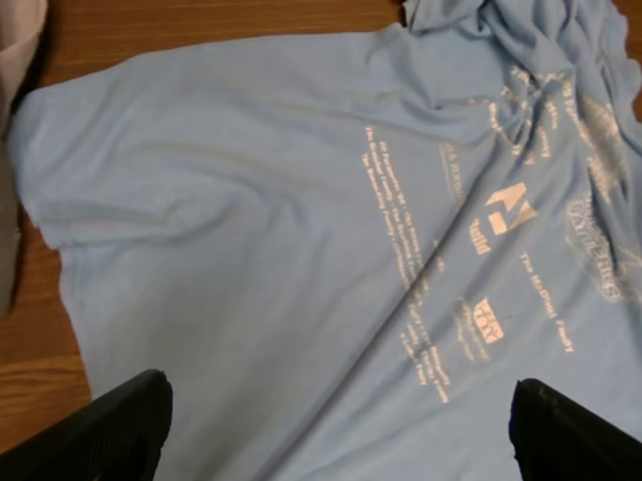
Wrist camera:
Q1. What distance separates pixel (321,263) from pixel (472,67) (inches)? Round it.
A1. roughly 9 inches

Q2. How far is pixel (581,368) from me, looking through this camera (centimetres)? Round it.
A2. roughly 37 centimetres

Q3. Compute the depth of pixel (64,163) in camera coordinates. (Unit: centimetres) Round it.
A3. roughly 32 centimetres

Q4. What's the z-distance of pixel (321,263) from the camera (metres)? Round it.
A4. roughly 0.34 metres

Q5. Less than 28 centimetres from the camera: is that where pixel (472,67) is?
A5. nope

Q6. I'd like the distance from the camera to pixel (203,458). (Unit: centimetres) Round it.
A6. roughly 32 centimetres

